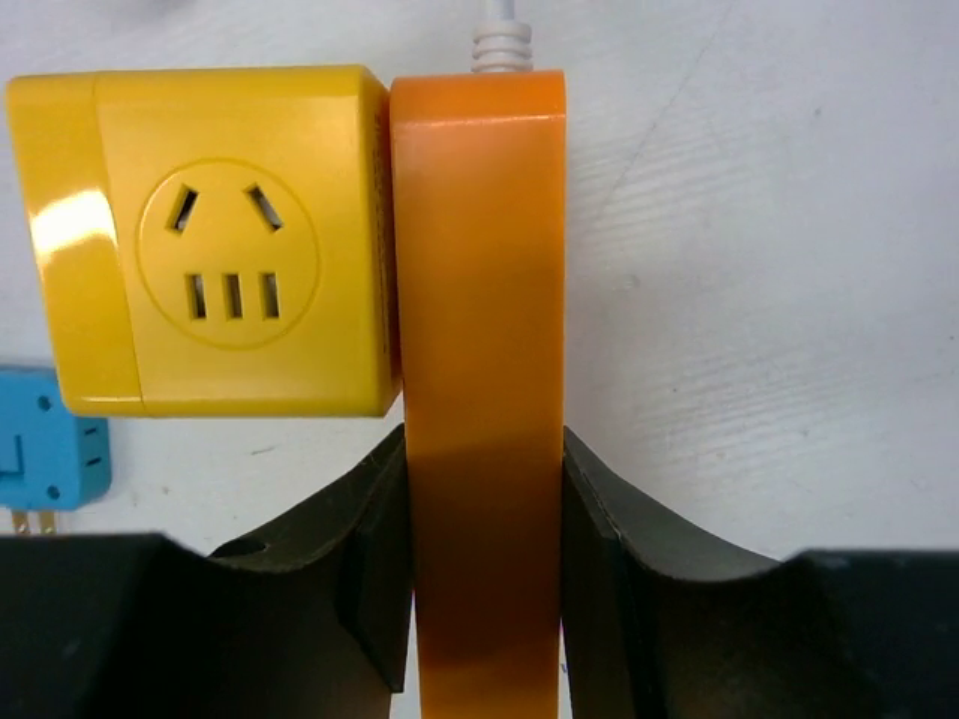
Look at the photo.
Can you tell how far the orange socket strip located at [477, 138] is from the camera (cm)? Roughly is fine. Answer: around 10cm
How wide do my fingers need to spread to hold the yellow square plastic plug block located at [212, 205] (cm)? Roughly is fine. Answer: around 6cm
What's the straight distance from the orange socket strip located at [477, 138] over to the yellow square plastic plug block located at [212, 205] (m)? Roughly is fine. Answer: around 0.04m
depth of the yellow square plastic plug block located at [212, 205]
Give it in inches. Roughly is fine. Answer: around 4in
